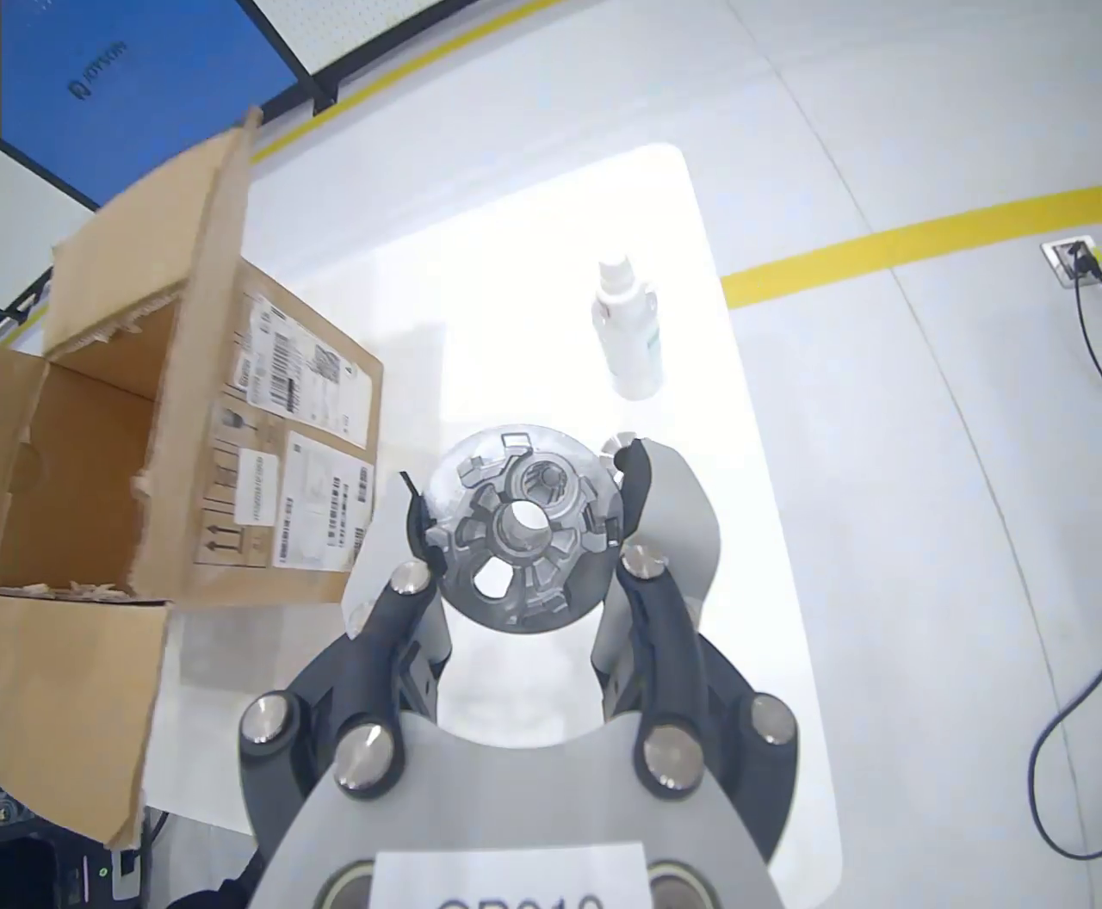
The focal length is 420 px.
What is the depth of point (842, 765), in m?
0.675
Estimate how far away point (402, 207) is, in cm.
151.7
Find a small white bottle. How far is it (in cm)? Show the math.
Location: (631, 334)
Edge pixels: (593, 327), (658, 322)
Span in the image = √((658 - 593)² + (327 - 322)²) = 65 px
Actual span ≈ 3.9 cm
Distance = focal length × actual span / span in the image = 420 × 3.9 / 65 = 25.2 cm
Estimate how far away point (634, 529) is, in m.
0.095
